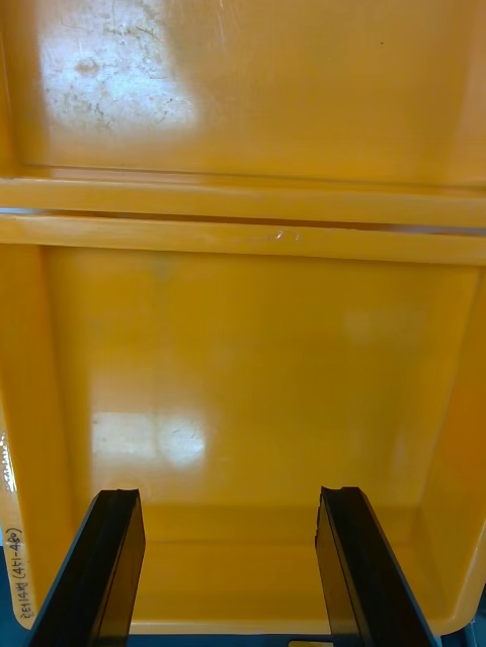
Say the depth of the point at (87, 128). Answer in inches. No need to be exact. Answer: I'd estimate 9 inches.
Taking depth into account, what's the distance between the yellow bin near (243, 353) and the point at (396, 409)? Answer in inches. No need to be exact. Answer: Looks like 5 inches.
What distance is the point at (220, 121) from the camera at? Answer in inches. No need to be exact. Answer: I'd say 9 inches.
What's the straight distance from the point at (87, 128) over to the point at (220, 121)? Answer in inches. No need to be exact. Answer: Somewhere around 3 inches.
The point at (396, 409) is how far from the camera? Answer in inches. No need to be exact. Answer: Roughly 12 inches.
From where the camera sits, does the point at (415, 506) lie nearer than the point at (411, 318)? (yes/no) Answer: no
Let me know the depth of the yellow bin near (243, 353). Answer in inches. No need to be exact. Answer: Around 11 inches.
In three-dimensional space, how far apart are the point at (306, 607) and the point at (179, 440)? Answer in inches. No need to be exact. Answer: Around 6 inches.
